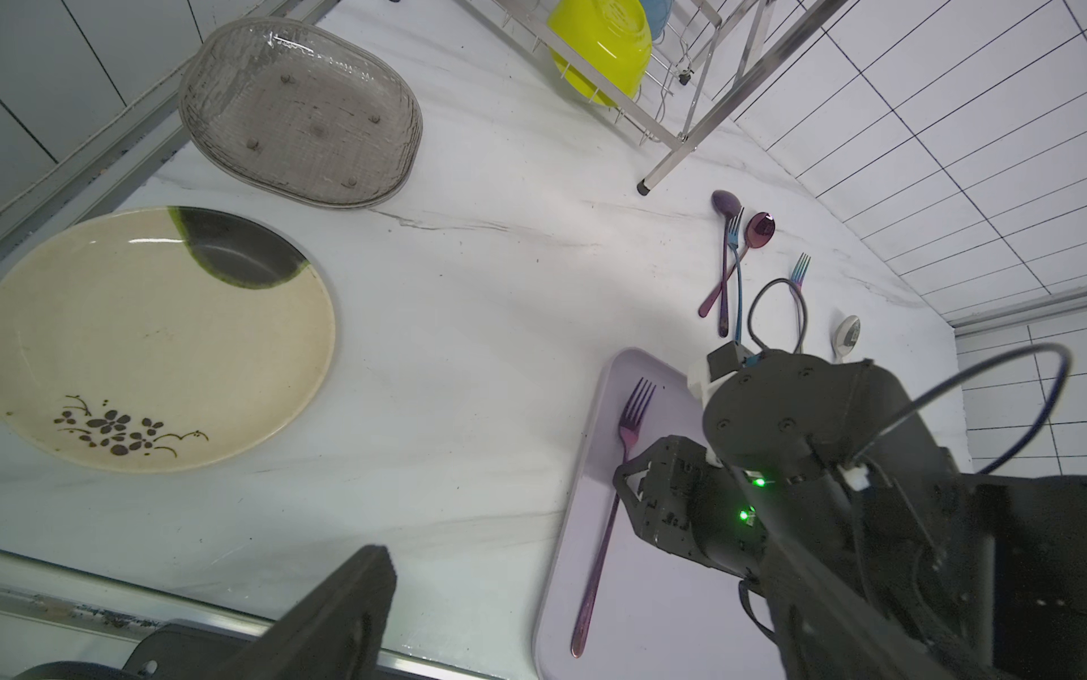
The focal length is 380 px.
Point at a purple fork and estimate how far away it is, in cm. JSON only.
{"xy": [607, 530], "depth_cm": 32.7}
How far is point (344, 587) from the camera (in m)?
0.083
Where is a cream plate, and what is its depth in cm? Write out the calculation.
Position in the image: (147, 341)
Endpoints: (168, 207), (168, 472)
Apparent span = 472 - 207 = 265 px
Actual span ≈ 14.9 cm
Distance from the camera = focal length * actual span / apparent span = 380 * 14.9 / 265 = 21.4 cm
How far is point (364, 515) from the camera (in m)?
0.254
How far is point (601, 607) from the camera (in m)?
0.310
